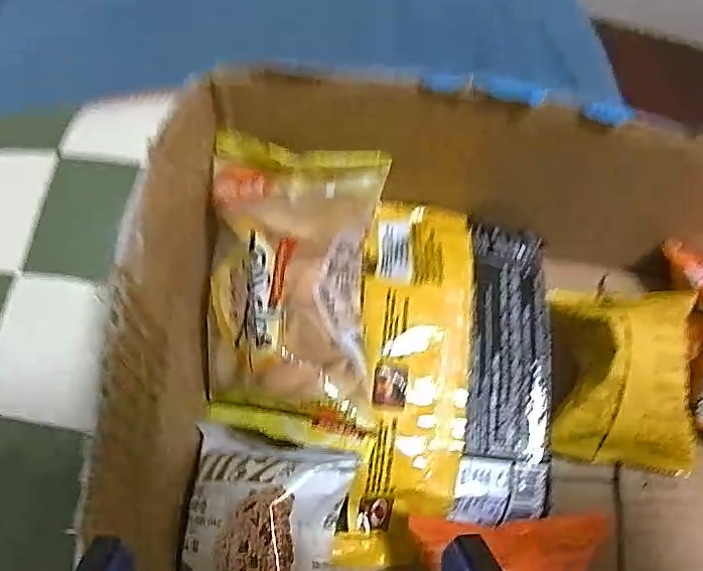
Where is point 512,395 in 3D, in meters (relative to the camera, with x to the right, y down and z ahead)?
(0.066, 0.043, 0.246)

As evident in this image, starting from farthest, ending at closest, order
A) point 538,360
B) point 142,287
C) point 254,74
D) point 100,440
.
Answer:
point 538,360 → point 254,74 → point 142,287 → point 100,440

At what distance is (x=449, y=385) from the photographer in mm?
240

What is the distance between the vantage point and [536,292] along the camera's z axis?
266 mm

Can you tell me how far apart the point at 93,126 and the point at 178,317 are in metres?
0.166

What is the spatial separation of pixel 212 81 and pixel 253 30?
0.723 metres

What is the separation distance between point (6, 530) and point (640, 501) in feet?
0.956

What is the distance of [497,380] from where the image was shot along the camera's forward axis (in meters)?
0.246

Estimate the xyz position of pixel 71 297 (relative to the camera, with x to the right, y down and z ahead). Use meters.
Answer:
(-0.132, 0.003, 0.273)

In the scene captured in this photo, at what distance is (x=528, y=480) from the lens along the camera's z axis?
0.777 feet

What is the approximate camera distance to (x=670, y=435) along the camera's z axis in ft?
0.816

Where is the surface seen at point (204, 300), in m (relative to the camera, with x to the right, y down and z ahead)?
(-0.059, 0.006, 0.246)

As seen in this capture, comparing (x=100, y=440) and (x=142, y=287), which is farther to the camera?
(x=142, y=287)

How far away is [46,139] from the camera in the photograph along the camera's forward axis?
31.3 centimetres

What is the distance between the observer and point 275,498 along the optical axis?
0.624 feet

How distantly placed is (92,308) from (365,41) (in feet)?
2.415

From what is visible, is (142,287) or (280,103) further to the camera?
(280,103)

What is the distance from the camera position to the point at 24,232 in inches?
11.22

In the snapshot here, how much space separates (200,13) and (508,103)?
79.0cm

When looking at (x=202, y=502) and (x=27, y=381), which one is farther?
(x=27, y=381)

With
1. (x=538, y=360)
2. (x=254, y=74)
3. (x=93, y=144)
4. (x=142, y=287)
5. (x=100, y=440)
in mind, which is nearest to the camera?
(x=100, y=440)

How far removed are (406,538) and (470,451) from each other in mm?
43

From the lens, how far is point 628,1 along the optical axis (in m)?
1.708
